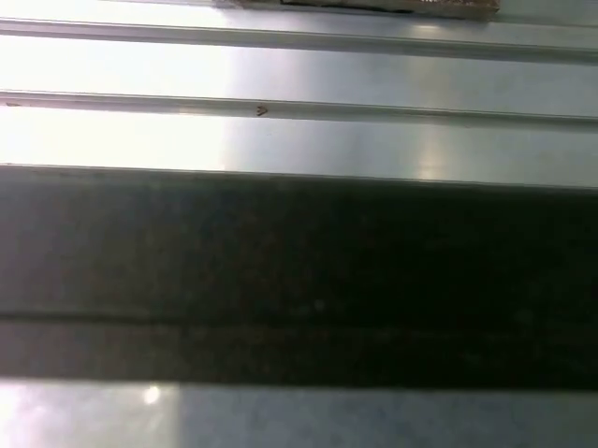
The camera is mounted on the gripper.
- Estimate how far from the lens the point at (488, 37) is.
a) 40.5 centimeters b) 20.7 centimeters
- b) 20.7 centimeters
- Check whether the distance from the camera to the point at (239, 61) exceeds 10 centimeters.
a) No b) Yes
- b) Yes
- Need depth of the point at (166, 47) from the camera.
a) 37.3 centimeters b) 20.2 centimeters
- b) 20.2 centimeters
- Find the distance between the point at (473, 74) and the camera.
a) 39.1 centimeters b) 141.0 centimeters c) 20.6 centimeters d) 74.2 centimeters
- c) 20.6 centimeters
